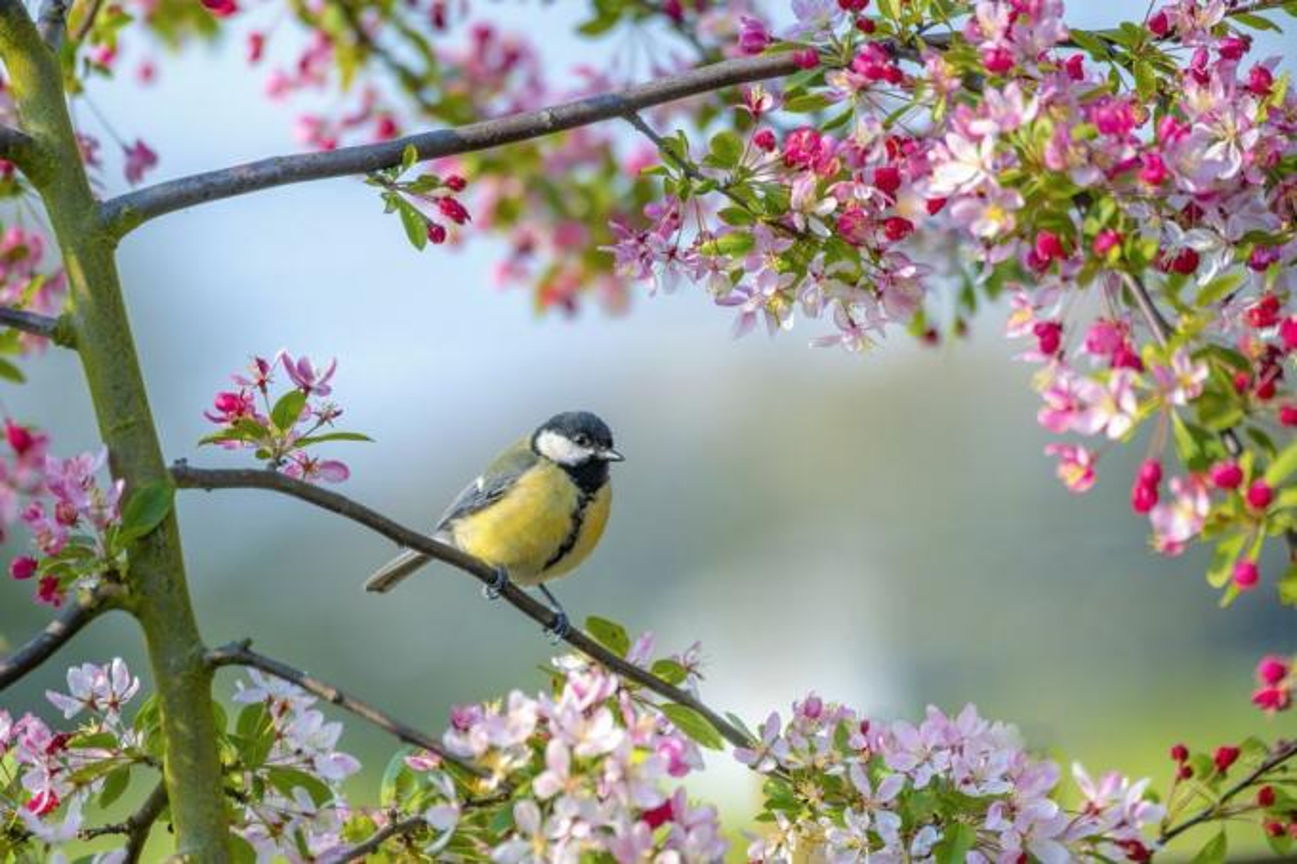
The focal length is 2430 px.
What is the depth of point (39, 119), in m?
0.870
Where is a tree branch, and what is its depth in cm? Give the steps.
Location: (433, 144)
Edges: (102, 212), (794, 63)
Size in the image = √((794 - 102)² + (212 - 63)²) = 708 px
Real size ≈ 26.2 cm
Depth = focal length × real size / size in the image = 2430 × 26.2 / 708 = 89.9 cm
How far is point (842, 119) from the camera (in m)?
0.900
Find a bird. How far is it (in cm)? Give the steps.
Location: (529, 510)
Edges: (380, 592), (613, 447)
Size in the image = √((613 - 380)² + (592 - 447)²) = 274 px
Real size ≈ 14.1 cm
Depth = focal length × real size / size in the image = 2430 × 14.1 / 274 = 125.0 cm
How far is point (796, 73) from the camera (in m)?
0.899
